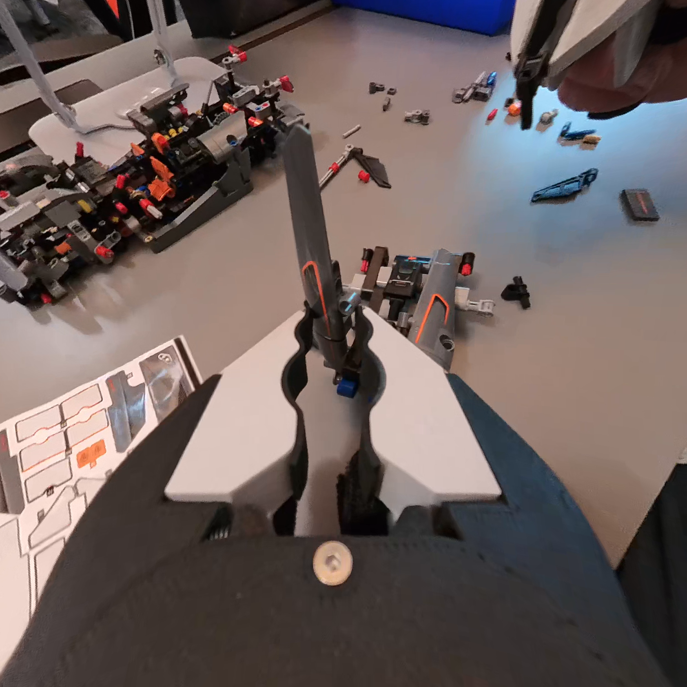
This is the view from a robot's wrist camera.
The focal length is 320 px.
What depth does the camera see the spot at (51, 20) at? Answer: around 249.8 centimeters
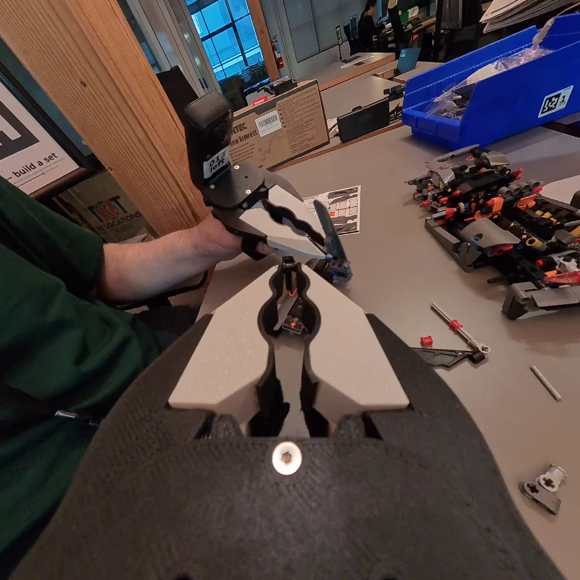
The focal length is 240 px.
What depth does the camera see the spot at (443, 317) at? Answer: around 22.6 centimeters
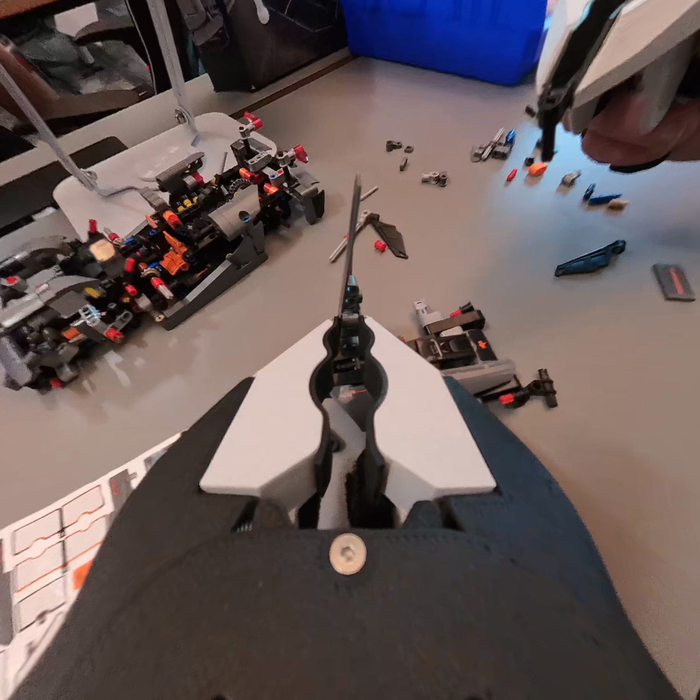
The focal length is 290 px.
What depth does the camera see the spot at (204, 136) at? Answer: around 36.6 centimeters
